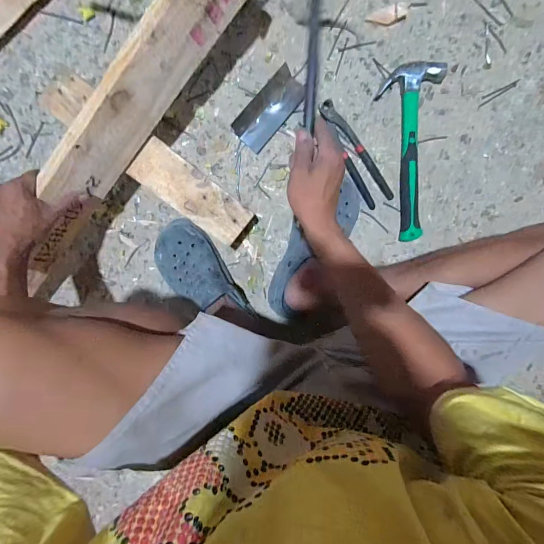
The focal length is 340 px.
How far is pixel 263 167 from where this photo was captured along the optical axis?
668mm

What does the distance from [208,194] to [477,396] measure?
478 millimetres

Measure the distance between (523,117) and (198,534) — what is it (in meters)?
0.85

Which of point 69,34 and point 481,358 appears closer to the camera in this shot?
point 481,358

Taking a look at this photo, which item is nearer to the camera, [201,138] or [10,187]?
[10,187]

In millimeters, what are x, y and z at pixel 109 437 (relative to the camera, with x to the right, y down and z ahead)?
(-152, 154, 316)

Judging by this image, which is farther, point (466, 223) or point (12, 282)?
point (466, 223)

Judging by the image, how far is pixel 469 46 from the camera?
646mm

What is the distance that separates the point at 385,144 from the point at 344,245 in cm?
35.5

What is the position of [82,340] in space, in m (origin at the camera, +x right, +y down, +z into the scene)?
(-0.172, 0.063, 0.308)

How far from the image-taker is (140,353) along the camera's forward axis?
13.84 inches

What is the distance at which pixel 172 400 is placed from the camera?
0.36 m

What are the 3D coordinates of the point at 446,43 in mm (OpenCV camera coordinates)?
(330, -432, 642)

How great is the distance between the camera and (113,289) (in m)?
0.69

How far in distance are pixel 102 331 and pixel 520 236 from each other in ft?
1.84

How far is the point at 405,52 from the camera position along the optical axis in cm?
64.0

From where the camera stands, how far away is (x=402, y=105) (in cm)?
63.8

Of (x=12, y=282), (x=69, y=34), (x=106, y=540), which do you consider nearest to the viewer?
(x=106, y=540)

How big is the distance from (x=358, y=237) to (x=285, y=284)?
7.78 inches

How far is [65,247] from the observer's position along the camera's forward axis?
66.3 cm

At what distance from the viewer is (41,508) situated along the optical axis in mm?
271

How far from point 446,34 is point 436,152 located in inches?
8.41

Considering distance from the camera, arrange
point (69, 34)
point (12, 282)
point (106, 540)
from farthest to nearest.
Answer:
point (69, 34) > point (12, 282) > point (106, 540)
